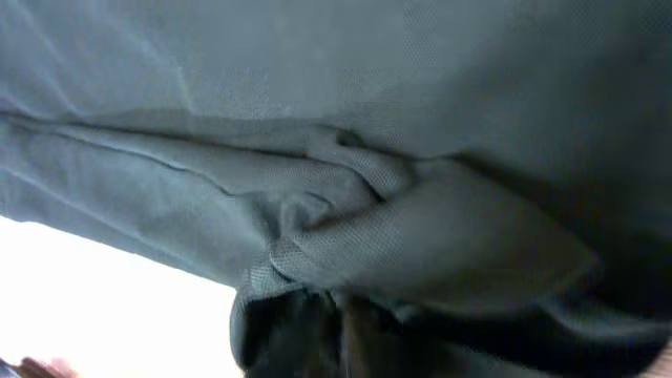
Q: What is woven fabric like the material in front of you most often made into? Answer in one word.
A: Clothing
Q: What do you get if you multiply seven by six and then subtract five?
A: You get thirty-seven.
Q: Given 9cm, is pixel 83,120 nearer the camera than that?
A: no
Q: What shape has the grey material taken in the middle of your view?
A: It is bunched up into twisted, uneven folds.
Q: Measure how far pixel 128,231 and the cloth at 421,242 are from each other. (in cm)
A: Roughly 15.3cm in a straight line.
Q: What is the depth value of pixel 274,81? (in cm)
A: 12.5cm or so.
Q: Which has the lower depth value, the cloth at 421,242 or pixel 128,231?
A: The cloth at 421,242 is closest.
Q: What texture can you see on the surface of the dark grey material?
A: A fine woven texture
